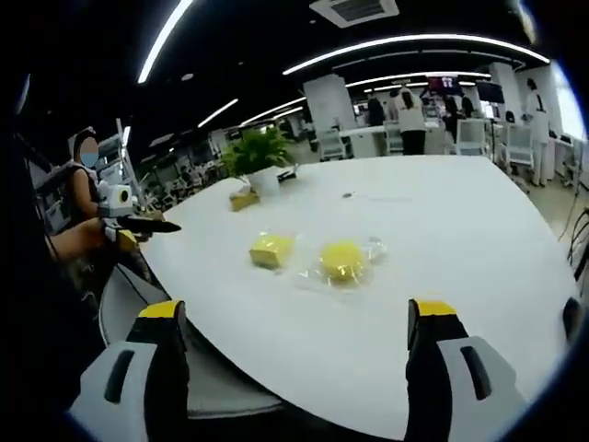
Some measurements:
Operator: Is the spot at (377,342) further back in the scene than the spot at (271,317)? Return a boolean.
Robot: False
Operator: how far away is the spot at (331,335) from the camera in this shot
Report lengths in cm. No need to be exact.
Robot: Its depth is about 24cm.
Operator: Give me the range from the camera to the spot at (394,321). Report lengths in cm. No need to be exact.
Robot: Approximately 22cm.
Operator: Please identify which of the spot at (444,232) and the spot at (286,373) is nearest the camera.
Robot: The spot at (286,373), by the look of it.
